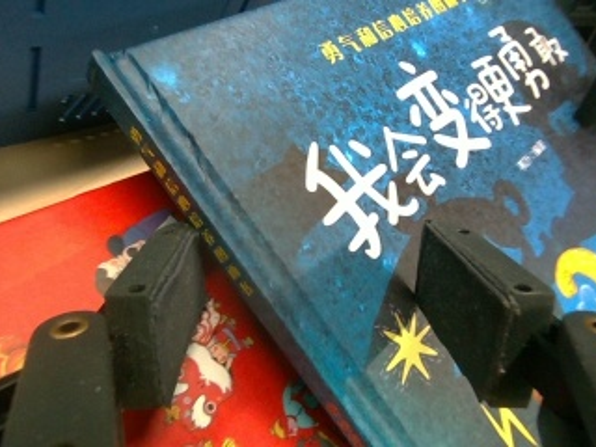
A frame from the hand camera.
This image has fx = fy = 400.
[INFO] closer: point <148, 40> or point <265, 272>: point <265, 272>
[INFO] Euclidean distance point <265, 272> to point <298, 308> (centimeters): 1.0
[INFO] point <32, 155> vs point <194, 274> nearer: point <194, 274>
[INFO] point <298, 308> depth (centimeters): 8.2
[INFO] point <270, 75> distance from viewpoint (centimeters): 9.8
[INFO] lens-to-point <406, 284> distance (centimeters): 9.6
